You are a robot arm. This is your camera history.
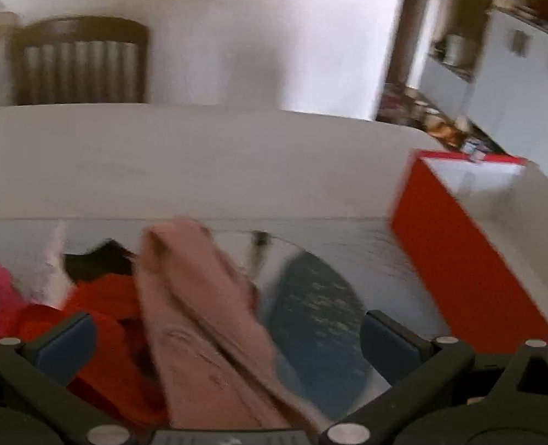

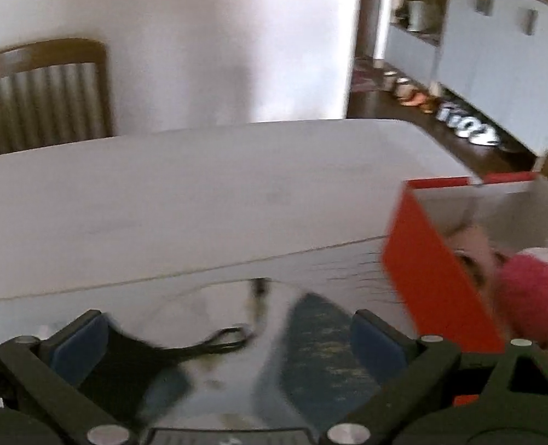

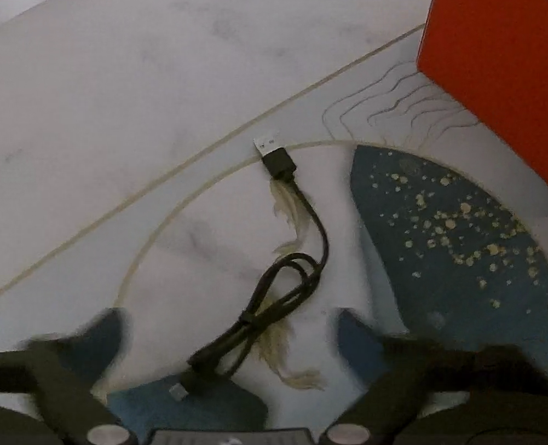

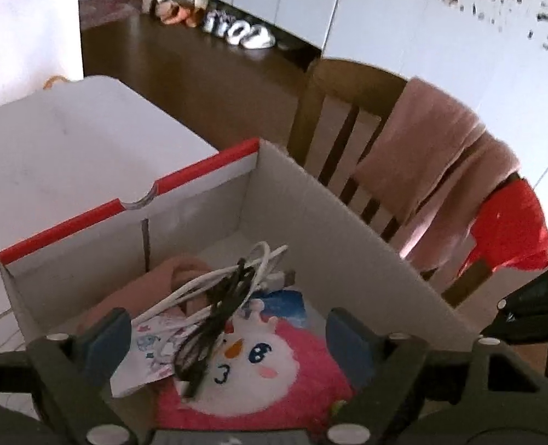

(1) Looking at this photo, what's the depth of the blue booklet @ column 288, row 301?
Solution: approximately 0.274 metres
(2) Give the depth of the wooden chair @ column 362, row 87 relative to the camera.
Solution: approximately 0.618 metres
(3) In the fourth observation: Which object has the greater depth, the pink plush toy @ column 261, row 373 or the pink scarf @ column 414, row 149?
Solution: the pink scarf
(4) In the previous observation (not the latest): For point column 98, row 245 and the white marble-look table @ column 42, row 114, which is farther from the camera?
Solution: the white marble-look table @ column 42, row 114
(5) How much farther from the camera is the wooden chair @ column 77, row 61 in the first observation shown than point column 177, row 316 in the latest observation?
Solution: 0.877 metres
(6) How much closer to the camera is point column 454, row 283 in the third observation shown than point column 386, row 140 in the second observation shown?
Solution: 0.484 metres
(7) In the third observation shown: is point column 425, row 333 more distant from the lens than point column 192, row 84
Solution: no
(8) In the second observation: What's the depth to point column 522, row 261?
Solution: approximately 0.299 metres
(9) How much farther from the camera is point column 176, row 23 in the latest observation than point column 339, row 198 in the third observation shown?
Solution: 2.099 metres
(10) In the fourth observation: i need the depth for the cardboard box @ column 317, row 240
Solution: approximately 0.298 metres
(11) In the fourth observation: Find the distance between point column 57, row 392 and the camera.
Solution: approximately 0.066 metres
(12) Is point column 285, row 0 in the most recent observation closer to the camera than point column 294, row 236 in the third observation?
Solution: no
